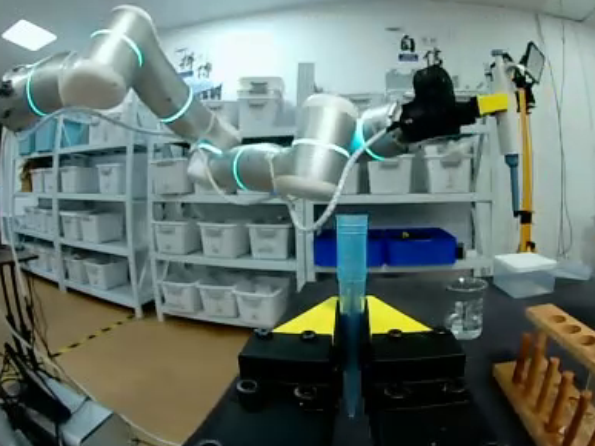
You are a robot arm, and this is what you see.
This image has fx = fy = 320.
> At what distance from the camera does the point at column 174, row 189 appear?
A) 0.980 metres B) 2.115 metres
B
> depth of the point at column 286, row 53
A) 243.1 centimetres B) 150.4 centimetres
A
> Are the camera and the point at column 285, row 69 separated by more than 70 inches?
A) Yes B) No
A
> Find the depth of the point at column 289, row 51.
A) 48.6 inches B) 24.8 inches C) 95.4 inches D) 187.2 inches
C
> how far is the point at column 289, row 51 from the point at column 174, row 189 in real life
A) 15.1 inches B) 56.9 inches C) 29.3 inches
B
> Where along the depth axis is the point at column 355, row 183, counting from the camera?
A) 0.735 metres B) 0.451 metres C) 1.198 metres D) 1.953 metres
D
